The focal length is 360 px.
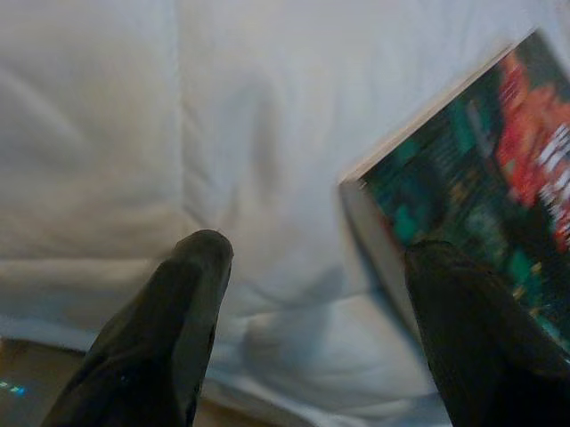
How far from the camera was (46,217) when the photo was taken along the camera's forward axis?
0.089 m

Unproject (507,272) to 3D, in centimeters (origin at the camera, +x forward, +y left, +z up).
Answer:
(16.6, -9.9, -2.6)

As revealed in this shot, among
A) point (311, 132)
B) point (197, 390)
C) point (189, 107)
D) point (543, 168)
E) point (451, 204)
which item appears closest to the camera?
point (197, 390)

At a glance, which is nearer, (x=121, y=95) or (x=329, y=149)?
(x=121, y=95)

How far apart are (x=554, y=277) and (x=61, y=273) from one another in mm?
220

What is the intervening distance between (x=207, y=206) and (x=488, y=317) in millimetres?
76

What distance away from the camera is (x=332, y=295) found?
132mm

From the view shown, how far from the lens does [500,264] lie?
164mm

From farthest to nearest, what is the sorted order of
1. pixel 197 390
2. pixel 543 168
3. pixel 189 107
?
pixel 543 168
pixel 189 107
pixel 197 390

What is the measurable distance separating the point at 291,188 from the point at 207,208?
29 millimetres

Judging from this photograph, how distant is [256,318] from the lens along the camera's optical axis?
5.10 inches

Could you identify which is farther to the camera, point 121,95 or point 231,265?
point 231,265

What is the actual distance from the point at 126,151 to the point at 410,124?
10.8 centimetres

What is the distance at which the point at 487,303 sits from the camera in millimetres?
66

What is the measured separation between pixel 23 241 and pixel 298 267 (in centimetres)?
7.7

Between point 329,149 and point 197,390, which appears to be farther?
point 329,149

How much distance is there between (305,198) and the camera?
4.76 inches

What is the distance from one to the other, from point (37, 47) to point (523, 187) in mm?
208

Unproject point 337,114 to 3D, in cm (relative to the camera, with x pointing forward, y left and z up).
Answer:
(13.0, -1.7, 3.7)

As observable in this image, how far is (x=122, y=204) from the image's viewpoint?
0.311 ft

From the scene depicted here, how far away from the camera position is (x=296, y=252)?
4.74 inches

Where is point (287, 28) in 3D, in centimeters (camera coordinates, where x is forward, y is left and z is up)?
(11.8, 0.1, 6.2)

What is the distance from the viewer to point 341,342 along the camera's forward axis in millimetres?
144
